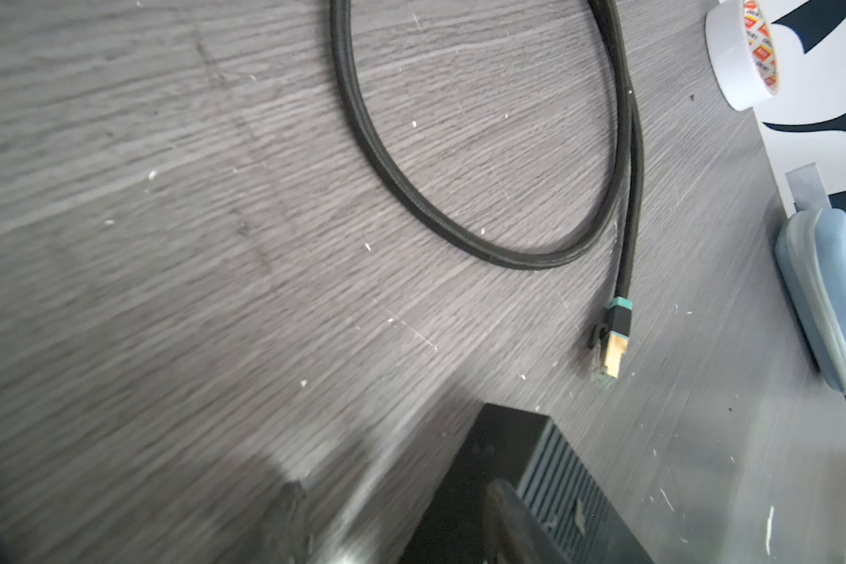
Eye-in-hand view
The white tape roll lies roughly 43.6 centimetres from the fingertips.
